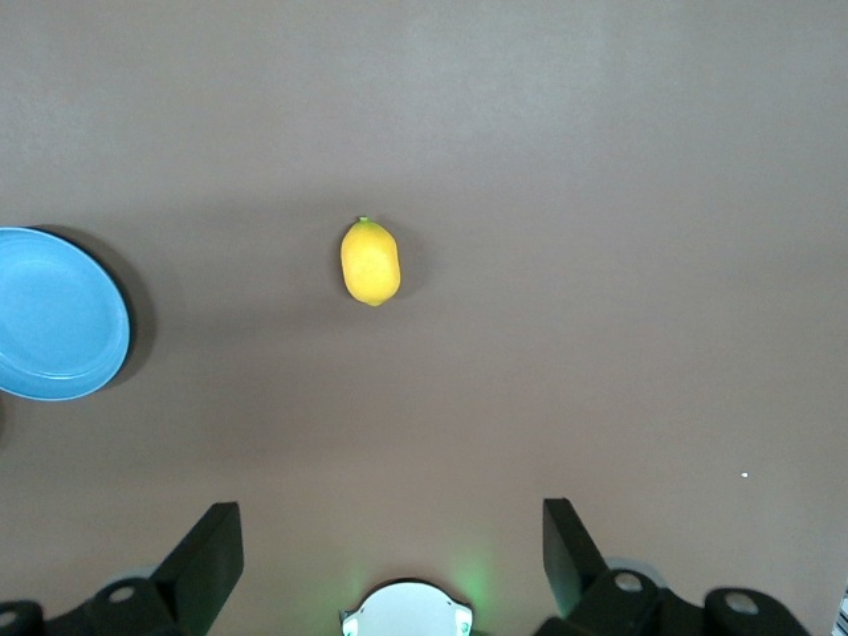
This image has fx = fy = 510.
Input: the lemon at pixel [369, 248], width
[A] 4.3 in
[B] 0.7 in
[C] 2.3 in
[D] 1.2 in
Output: [C] 2.3 in
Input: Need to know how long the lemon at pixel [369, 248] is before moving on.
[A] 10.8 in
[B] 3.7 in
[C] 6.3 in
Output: [B] 3.7 in
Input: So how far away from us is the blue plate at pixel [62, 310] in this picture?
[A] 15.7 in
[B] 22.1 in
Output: [B] 22.1 in
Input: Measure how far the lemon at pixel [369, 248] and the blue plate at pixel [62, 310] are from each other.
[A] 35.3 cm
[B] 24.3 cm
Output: [A] 35.3 cm
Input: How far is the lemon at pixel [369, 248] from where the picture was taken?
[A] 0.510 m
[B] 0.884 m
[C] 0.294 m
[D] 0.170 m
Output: [A] 0.510 m
